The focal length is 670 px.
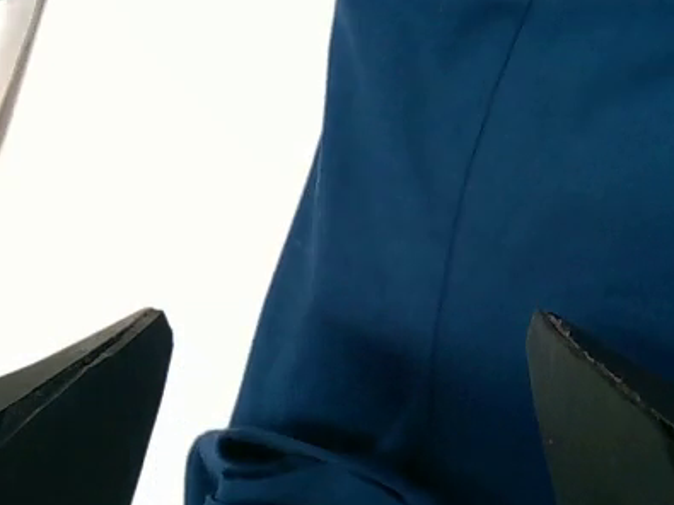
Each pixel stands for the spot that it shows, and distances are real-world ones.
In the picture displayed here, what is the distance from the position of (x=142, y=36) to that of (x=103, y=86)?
3.0 centimetres

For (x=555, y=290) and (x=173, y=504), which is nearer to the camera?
(x=555, y=290)

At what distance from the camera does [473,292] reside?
0.204m

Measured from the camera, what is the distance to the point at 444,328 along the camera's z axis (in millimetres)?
209

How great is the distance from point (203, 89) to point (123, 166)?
0.177 ft

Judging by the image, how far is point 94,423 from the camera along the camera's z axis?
0.114 meters

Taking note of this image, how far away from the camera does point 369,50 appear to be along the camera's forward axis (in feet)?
0.734

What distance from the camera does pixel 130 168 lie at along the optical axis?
0.979 ft

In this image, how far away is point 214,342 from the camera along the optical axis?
0.276 metres

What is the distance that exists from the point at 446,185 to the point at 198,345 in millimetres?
129

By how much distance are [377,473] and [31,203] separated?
0.728 ft

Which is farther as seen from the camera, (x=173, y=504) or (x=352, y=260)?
(x=173, y=504)

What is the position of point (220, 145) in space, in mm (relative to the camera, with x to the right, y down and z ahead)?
(-47, -43, 273)

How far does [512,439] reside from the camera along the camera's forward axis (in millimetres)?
199

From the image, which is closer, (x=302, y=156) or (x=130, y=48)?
(x=302, y=156)

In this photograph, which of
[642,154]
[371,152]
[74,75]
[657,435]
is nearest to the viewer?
[657,435]

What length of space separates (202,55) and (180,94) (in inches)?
0.75

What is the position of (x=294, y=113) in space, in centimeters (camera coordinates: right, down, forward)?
(-1.6, -5.3, 25.6)

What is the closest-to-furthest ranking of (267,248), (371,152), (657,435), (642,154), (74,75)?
(657,435), (642,154), (371,152), (267,248), (74,75)

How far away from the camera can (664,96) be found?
0.180m

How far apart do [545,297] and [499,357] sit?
0.023m

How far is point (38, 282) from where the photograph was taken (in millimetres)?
329

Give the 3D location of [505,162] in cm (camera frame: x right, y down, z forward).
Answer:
(5.2, -2.7, 20.2)
